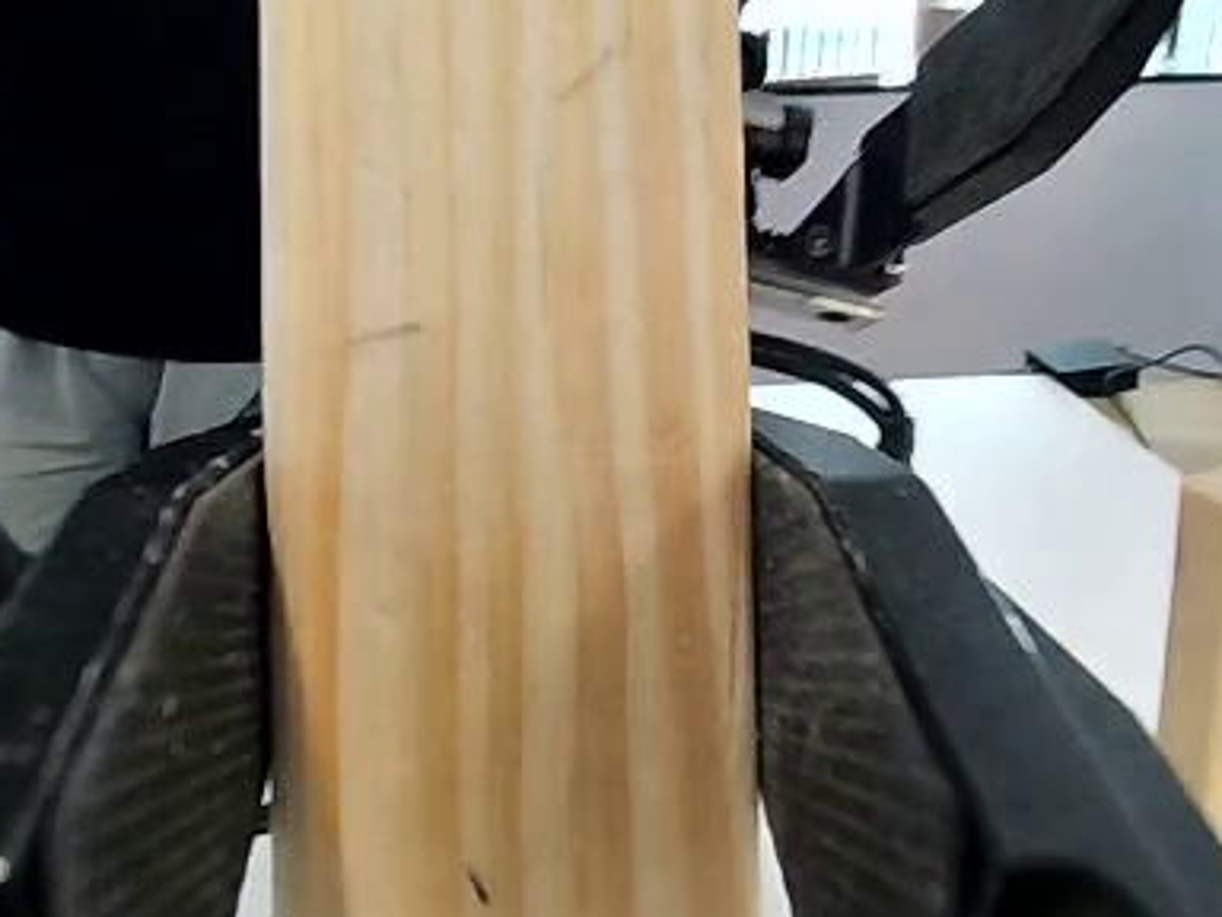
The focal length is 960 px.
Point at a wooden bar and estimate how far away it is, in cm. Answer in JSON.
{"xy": [504, 52], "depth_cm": 8.3}
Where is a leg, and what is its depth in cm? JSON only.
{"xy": [49, 418], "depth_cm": 95.6}
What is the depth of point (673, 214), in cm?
8.2
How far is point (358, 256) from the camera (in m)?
0.084
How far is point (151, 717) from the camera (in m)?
0.062
